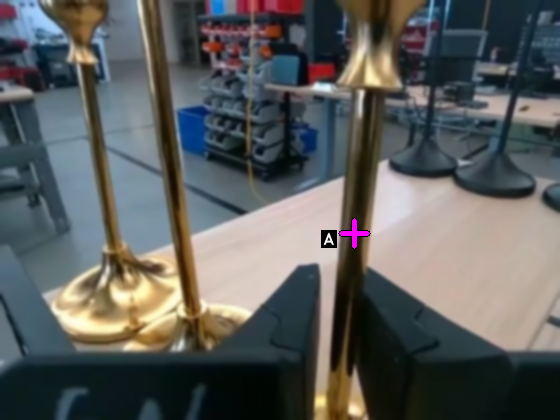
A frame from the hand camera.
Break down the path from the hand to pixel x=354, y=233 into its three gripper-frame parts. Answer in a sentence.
Pixel x=354, y=233 is 0.0 inches to the right, 1.0 inches up and 1.0 inches back.

